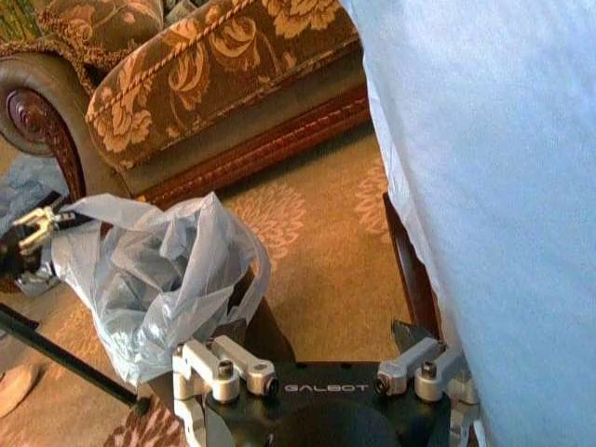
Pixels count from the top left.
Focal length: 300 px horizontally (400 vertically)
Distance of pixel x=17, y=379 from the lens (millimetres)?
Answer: Roughly 874 millimetres from the viewpoint.
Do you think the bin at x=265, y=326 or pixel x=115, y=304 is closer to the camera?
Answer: That would be pixel x=115, y=304.
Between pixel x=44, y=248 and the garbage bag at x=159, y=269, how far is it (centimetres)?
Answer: My estimate is 16.3 centimetres.
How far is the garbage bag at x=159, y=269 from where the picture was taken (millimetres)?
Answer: 531 millimetres, roughly.
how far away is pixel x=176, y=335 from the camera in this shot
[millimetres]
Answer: Pixel x=176, y=335 sits about 384 millimetres away.
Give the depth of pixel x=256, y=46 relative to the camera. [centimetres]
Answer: 80.6 centimetres from the camera.
